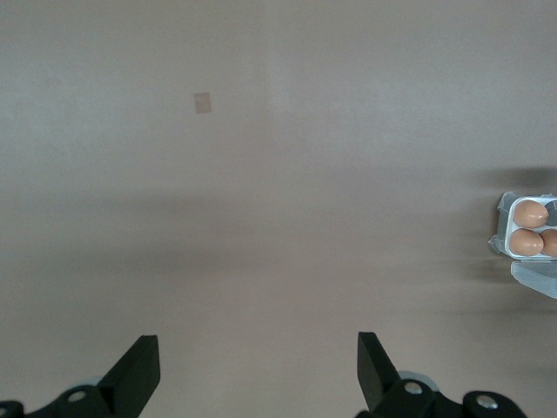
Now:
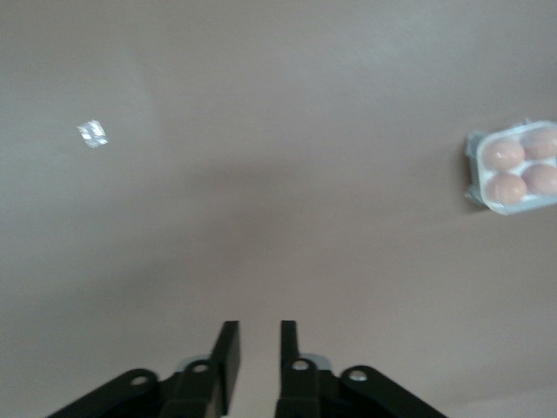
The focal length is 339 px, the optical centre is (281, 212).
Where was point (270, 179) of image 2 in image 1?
[337, 184]
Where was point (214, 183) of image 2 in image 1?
[290, 174]
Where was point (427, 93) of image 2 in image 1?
[481, 151]
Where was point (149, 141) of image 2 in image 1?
[248, 123]
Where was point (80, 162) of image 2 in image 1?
[182, 123]
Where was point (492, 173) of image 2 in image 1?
[518, 227]
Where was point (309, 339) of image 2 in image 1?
[325, 335]
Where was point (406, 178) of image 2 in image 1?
[447, 215]
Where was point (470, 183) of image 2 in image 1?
[495, 232]
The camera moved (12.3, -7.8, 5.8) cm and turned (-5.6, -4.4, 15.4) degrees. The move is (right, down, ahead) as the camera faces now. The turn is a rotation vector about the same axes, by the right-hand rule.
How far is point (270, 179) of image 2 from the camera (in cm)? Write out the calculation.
Same point in image 1: (337, 184)
Lens distortion: small
With the camera's turn undone = (337, 184) rotated by (5.6, 4.4, -15.4) degrees = (351, 132)
Parallax in x = 351 − 270 = 81 px
Pixels from centre = 351 − 281 = 70 px
Depth = (focal length × move right − pixels from centre × move ahead) / parallax = (339 × 12.3 − 70 × 5.8) / 81 = (4169.7 − 406) / 81 = 3763.7 / 81 = 46.5 cm
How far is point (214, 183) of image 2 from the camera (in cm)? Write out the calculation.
Same point in image 1: (290, 174)
Lens distortion: small
With the camera's turn undone = (290, 174) rotated by (5.6, 4.4, -15.4) degrees = (301, 136)
Parallax in x = 301 − 214 = 87 px
Pixels from centre = 301 − 281 = 20 px
Depth = (focal length × move right − pixels from centre × move ahead) / parallax = (339 × 12.3 − 20 × 5.8) / 87 = (4169.7 − 116) / 87 = 4053.7 / 87 = 46.6 cm
